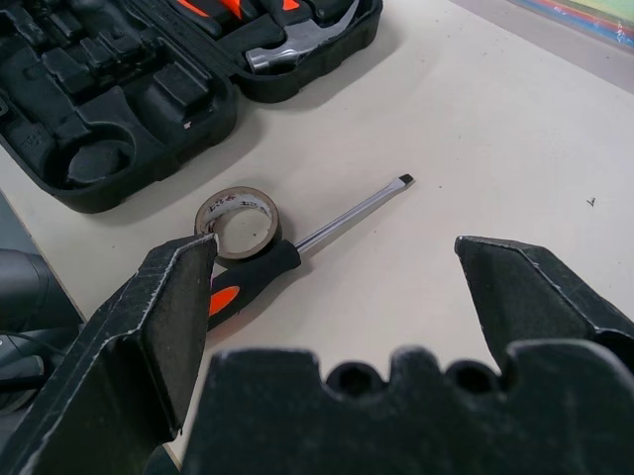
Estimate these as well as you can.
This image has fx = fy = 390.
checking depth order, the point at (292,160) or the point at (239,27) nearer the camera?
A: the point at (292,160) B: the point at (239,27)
A
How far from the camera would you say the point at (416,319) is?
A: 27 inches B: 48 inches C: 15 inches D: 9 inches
D
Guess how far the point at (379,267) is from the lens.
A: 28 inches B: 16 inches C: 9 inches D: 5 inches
C
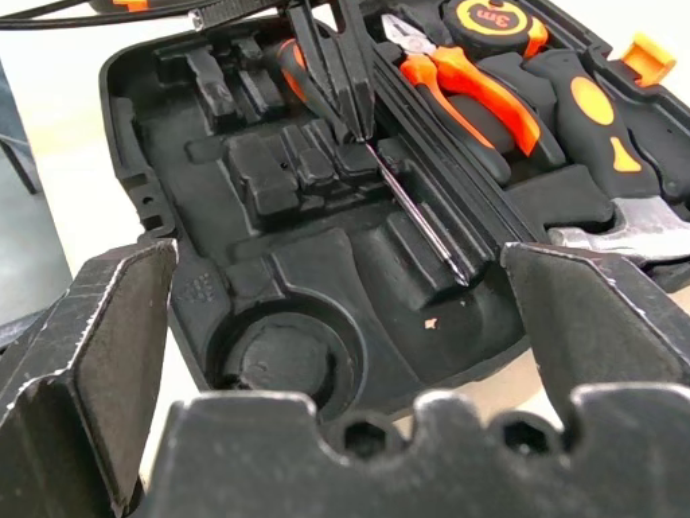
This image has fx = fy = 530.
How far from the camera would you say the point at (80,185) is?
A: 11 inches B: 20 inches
A
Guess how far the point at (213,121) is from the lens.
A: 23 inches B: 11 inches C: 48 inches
B
